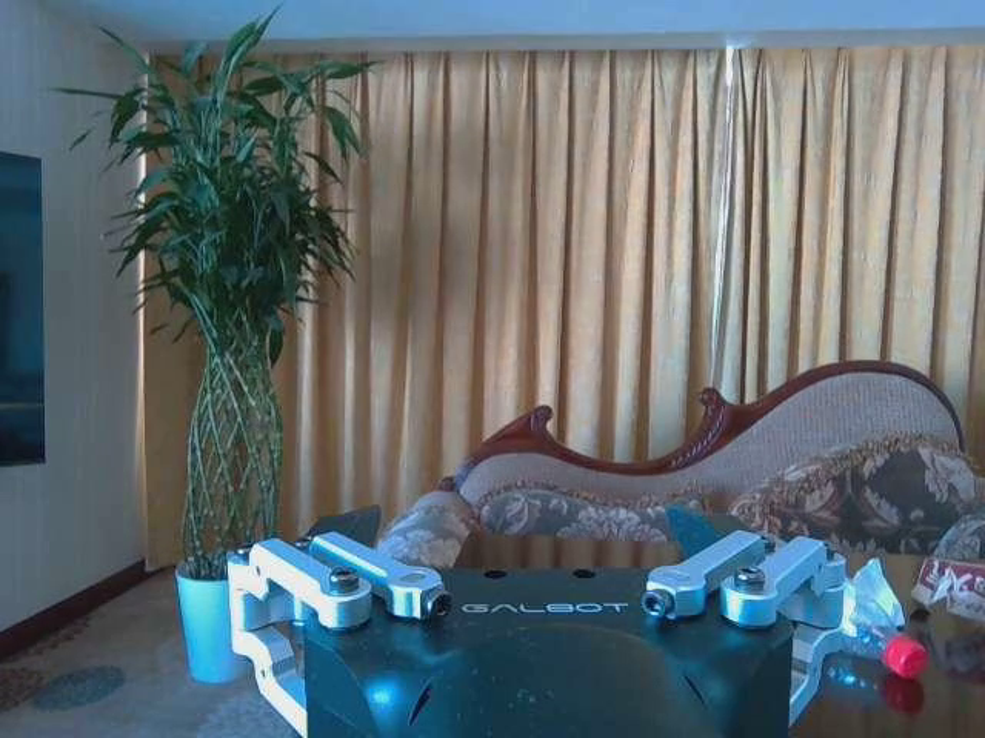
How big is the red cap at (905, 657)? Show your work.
Physical span ≈ 3.2 cm
Edge pixels: (897, 673), (914, 640)
Apparent span = √((914 - 897)² + (673 - 640)²) = 37 px
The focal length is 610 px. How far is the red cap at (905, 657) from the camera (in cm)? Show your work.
Distance = focal length · physical span / apparent span = 610 · 3.2 / 37 = 52.8 cm
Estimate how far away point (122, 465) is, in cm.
259.6
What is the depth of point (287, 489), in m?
2.651
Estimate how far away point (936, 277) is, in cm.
247.2
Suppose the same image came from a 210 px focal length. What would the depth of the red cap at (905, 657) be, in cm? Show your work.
Distance = focal length · physical span / apparent span = 210 · 3.2 / 37 = 18.2 cm
